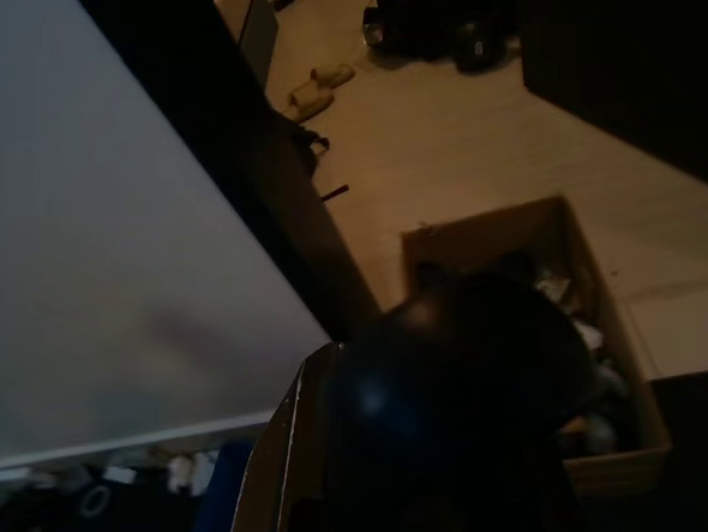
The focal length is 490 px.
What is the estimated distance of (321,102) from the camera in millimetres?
1548

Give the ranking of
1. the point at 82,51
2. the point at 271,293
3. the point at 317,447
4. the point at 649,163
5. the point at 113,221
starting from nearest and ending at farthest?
the point at 317,447 < the point at 82,51 < the point at 113,221 < the point at 271,293 < the point at 649,163

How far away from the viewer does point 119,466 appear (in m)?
0.943

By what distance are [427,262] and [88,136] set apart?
630 mm

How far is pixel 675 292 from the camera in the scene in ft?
2.720

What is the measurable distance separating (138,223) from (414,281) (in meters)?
0.509

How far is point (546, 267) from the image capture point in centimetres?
88.1

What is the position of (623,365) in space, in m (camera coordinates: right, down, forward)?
(0.362, 0.134, 0.647)

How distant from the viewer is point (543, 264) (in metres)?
0.884

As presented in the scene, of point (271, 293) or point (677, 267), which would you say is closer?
point (271, 293)

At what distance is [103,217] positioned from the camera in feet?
1.468

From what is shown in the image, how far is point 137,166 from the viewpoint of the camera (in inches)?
15.83

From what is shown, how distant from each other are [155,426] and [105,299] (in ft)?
1.275

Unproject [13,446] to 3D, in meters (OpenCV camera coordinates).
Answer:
(-0.632, 0.334, 0.877)

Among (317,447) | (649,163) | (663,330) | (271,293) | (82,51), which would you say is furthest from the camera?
(649,163)

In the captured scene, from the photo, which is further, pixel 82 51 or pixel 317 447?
pixel 82 51

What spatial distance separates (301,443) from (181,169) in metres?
0.379

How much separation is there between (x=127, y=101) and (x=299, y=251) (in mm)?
229

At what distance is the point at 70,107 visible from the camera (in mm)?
354

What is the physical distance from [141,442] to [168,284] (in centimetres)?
48.3

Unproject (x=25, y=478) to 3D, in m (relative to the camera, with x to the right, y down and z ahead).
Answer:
(-0.638, 0.413, 0.918)

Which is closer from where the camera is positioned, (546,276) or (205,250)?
(205,250)

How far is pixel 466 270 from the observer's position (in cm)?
91.5
